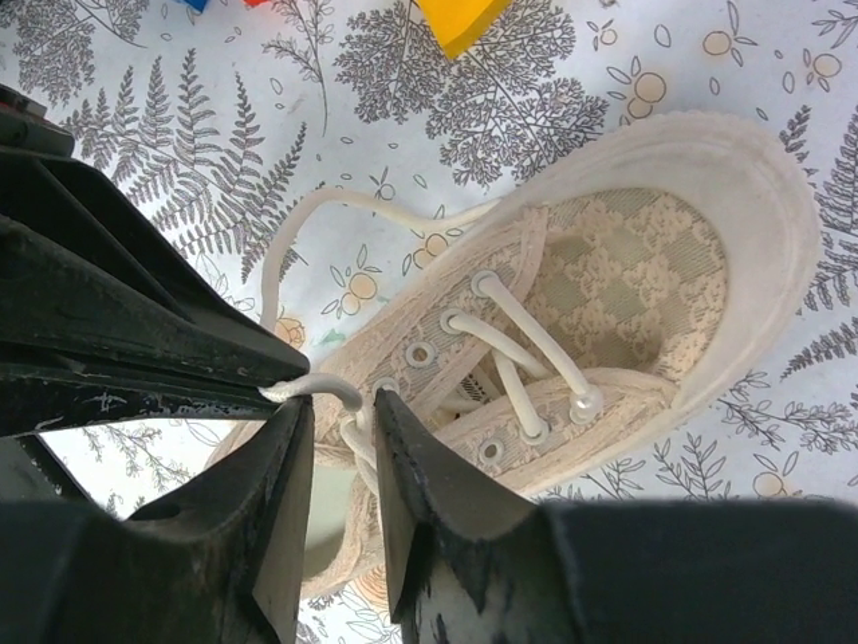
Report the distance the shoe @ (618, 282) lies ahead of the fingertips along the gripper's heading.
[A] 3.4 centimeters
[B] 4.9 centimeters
[B]
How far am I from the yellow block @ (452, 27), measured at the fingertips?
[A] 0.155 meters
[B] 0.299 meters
[A]
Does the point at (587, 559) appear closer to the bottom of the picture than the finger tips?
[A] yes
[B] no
[A]
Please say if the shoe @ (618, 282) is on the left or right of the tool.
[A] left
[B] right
[B]
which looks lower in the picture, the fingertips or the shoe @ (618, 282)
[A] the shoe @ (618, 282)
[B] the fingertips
[B]
